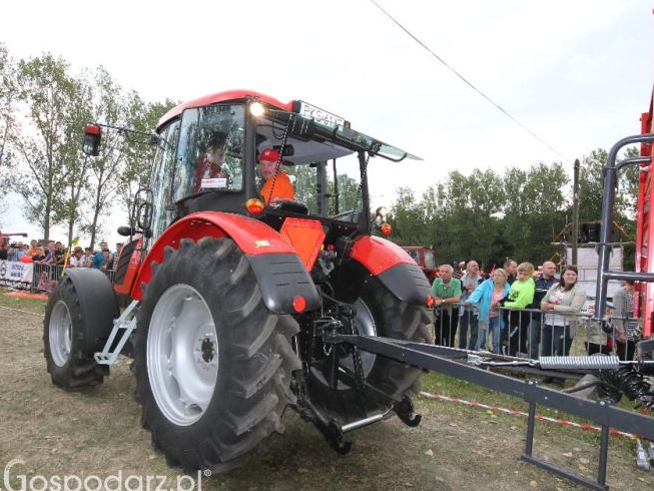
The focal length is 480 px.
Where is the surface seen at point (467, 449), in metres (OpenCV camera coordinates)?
(1.10, 1.60, 3.82)

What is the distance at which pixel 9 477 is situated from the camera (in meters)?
2.86

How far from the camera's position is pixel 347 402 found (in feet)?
12.1

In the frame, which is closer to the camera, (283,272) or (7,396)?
(283,272)

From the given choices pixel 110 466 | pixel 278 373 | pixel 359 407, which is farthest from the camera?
pixel 359 407

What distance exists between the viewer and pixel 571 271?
663 cm

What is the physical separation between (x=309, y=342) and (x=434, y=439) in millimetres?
1495

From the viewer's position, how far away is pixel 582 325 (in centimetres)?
647

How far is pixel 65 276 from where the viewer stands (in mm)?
4630

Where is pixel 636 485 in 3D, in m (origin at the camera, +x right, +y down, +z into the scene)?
(2.15, 1.67, 3.41)

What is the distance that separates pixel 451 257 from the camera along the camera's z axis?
54.8 m

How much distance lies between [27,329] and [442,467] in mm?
7036

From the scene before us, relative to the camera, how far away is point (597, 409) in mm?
2072

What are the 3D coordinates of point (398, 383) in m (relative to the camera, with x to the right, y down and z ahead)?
(0.52, 1.01, 3.57)

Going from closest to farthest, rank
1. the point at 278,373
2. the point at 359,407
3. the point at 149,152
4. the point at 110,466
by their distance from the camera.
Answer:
the point at 278,373
the point at 110,466
the point at 359,407
the point at 149,152

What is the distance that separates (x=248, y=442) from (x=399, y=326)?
1540mm

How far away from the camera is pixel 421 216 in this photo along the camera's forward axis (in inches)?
2425

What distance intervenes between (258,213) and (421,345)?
4.30 ft

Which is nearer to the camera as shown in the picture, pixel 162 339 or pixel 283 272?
pixel 283 272

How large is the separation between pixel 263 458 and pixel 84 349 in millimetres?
1983

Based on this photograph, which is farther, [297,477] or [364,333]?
[364,333]

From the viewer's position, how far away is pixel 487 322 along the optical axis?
23.0 ft

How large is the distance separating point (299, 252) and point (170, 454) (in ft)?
5.15
